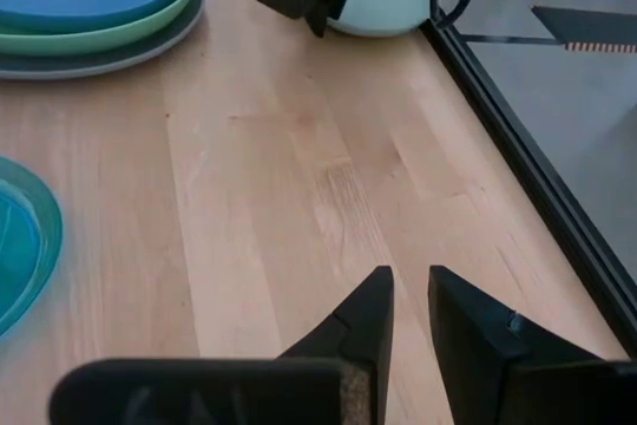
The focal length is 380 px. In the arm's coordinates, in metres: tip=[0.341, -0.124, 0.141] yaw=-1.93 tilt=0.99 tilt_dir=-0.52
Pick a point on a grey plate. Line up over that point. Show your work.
Grey plate: pixel (14, 66)
Going straight down, the gripper lands at: (330, 384)
Gap right in the image ≈ -0.244 m
Gap up in the image ≈ 0.194 m
Image right, in the arm's axes = (cos(yaw), sin(yaw)) = (cos(-1.93), sin(-1.93)) = (-0.352, -0.936)
Image up, in the arm's axes = (-sin(yaw), cos(yaw)) = (0.936, -0.352)
Move = gap right × image right + gap up × image up = -0.244 × (-0.352, -0.936) + 0.194 × (0.936, -0.352) = (0.267, 0.160) m
New position = tip + move = (0.341, -0.124) + (0.267, 0.160) = (0.608, 0.036) m
Distance to move = √(0.267² + 0.160²) = 0.311 m
Already lined up (within 0.02 m)? 0.311 ≥ 0.02, so no
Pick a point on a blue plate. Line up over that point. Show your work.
Blue plate: pixel (59, 17)
Going straight down, the gripper lands at: (330, 384)
Gap right in the image ≈ -0.224 m
Gap up in the image ≈ 0.231 m
Image right, in the arm's axes = (cos(yaw), sin(yaw)) = (cos(-1.93), sin(-1.93)) = (-0.352, -0.936)
Image up, in the arm's axes = (-sin(yaw), cos(yaw)) = (0.936, -0.352)
Move = gap right × image right + gap up × image up = -0.224 × (-0.352, -0.936) + 0.231 × (0.936, -0.352) = (0.295, 0.128) m
New position = tip + move = (0.341, -0.124) + (0.295, 0.128) = (0.636, 0.004) m
Distance to move = √(0.295² + 0.128²) = 0.322 m
Already lined up (within 0.02 m)? 0.322 ≥ 0.02, so no
